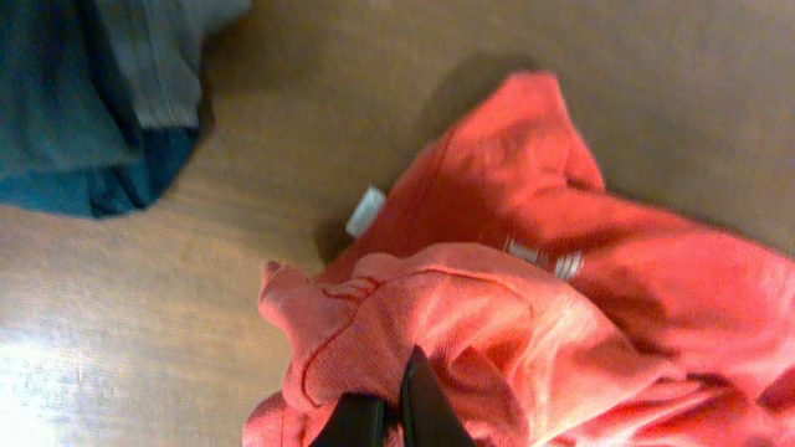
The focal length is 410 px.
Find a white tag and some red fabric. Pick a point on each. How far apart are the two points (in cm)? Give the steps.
White tag: pixel (374, 199), depth ≈ 27.9 cm
Red fabric: pixel (639, 355), depth ≈ 28.0 cm
Gap in the image plane ≈ 21.5 cm
Depth gap = 28.0 - 27.9 = 0.1 cm
Distance = √(gap in the image plane² + depth gap²) = √(21.5² + 0.1²) = 21.5 cm
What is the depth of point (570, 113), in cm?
30.1
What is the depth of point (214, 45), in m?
0.254
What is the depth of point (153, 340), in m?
0.260
